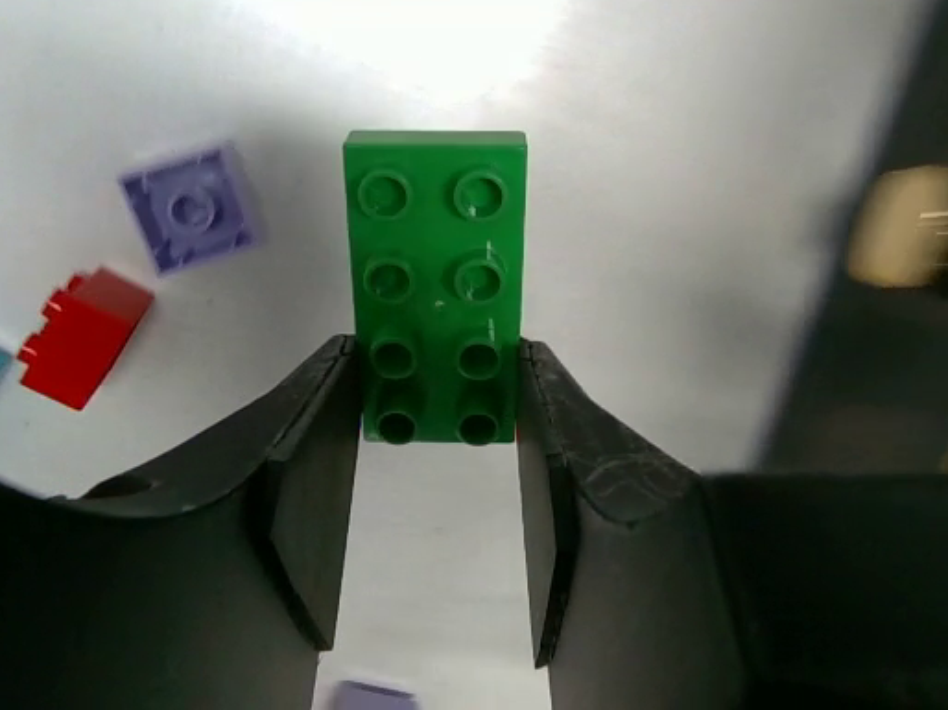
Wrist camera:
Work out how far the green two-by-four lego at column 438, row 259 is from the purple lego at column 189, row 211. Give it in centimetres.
11.0 centimetres
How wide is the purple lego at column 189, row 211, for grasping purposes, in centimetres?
3.2 centimetres
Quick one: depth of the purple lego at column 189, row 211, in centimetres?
21.5 centimetres
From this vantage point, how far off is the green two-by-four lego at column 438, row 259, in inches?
5.4 inches
